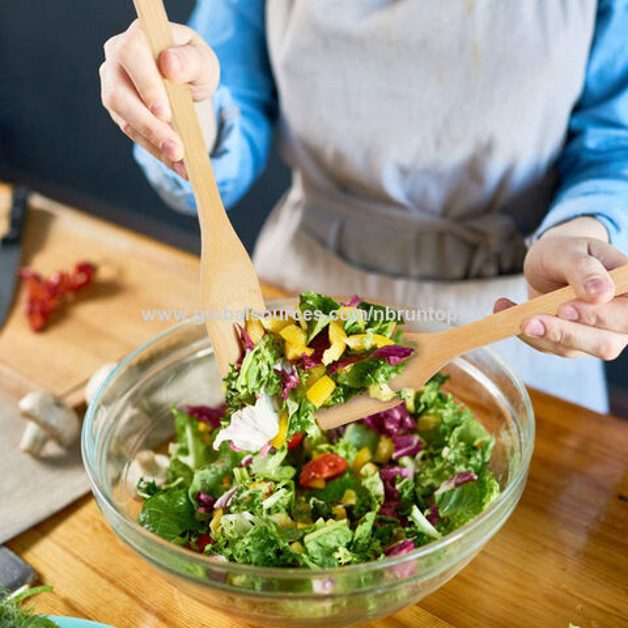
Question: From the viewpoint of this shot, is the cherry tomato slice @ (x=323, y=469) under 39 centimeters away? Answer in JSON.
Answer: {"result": false}

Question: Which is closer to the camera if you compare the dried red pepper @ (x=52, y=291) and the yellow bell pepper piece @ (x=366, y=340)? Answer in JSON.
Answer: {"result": "yellow bell pepper piece"}

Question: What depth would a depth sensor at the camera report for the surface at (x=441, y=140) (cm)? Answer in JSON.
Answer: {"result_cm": 79.6}

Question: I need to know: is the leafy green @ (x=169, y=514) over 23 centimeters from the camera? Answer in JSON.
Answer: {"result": true}

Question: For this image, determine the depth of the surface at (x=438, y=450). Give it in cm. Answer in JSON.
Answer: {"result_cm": 61.1}

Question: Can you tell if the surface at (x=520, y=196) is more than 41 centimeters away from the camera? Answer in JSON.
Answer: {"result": true}

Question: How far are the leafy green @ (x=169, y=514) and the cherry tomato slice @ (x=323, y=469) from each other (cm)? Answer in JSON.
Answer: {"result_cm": 8.9}

